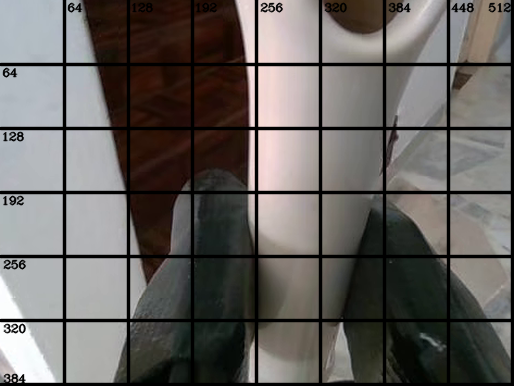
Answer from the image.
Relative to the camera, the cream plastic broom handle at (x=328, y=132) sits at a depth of 6 cm.
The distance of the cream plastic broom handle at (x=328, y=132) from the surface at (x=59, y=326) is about 53 cm.
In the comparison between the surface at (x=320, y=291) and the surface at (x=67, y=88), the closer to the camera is the surface at (x=320, y=291).
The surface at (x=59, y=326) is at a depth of 50 cm.
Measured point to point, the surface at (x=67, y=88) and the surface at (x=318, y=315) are 39 cm apart.
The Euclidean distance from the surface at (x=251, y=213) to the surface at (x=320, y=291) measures 2 cm.
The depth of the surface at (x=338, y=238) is 7 cm.
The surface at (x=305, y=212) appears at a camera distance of 7 cm.
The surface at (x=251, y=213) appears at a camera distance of 7 cm.
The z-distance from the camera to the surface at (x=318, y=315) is 8 cm.
